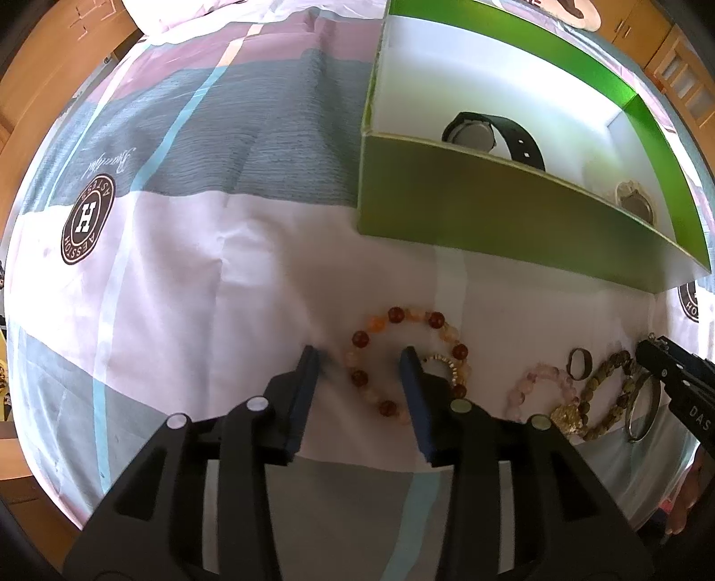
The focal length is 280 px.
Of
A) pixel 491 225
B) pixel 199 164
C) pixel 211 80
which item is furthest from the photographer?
pixel 211 80

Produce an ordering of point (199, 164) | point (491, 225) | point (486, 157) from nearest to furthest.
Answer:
point (486, 157) → point (491, 225) → point (199, 164)

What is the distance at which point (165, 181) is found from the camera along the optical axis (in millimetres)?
143

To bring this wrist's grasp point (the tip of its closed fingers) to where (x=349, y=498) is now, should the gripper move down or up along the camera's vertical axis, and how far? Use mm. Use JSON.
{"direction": "down", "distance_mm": 70}

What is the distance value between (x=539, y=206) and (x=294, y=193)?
118mm

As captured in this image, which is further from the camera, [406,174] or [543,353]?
[543,353]

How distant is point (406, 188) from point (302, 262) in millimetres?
63

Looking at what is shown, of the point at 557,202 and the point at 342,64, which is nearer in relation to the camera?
the point at 557,202

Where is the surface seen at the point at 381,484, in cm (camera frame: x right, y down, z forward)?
(1.2, 9.7, 10.8)

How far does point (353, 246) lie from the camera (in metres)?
0.134

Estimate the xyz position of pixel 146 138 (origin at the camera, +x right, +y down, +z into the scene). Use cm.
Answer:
(-17.7, -12.2, 15.4)

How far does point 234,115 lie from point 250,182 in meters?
0.071

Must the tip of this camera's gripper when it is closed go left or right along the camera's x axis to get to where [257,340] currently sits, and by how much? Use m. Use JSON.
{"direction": "left", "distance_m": 0.047}

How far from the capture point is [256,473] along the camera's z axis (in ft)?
0.164

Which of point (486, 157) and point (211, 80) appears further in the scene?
point (211, 80)

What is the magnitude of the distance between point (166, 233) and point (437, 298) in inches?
6.21

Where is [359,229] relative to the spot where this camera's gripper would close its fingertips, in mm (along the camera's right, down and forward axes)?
(1, -61, 1)

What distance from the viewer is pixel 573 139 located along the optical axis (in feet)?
0.542

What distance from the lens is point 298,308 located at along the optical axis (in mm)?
126

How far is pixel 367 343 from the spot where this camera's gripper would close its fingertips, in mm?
11

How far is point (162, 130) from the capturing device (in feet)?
0.511

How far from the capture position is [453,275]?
0.434 feet

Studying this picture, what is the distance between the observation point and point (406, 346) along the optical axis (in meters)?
0.124

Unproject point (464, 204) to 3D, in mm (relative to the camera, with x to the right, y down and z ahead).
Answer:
(40, -30, 95)

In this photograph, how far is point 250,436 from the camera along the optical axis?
6.1 centimetres

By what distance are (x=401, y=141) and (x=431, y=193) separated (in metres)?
0.028

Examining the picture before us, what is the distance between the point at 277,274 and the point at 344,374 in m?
0.057
